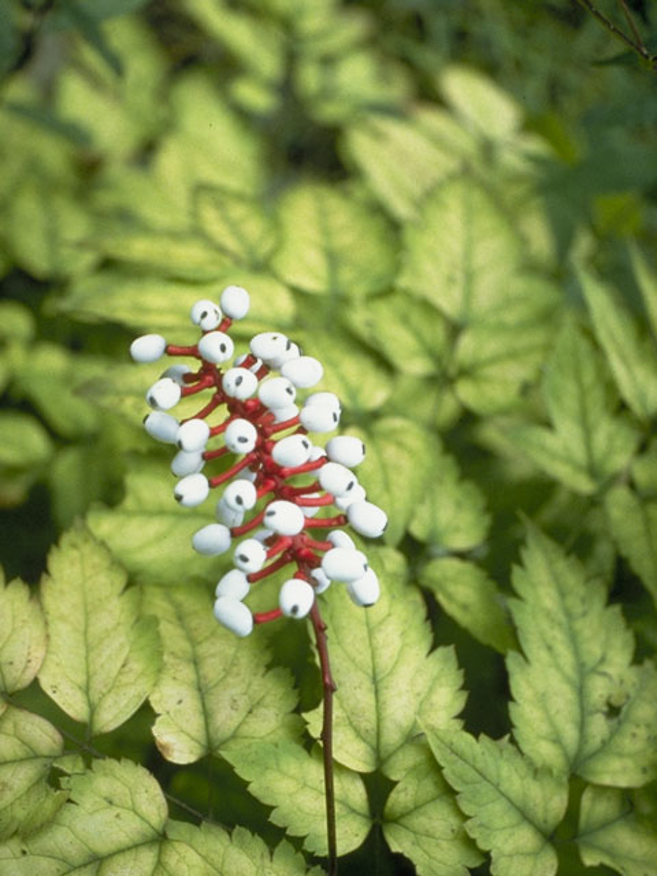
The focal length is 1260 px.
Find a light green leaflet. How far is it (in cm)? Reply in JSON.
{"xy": [171, 300], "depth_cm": 44.5}
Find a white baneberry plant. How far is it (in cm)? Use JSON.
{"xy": [266, 475], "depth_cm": 33.0}
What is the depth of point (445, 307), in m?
0.473
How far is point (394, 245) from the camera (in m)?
0.485
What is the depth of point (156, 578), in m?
0.397
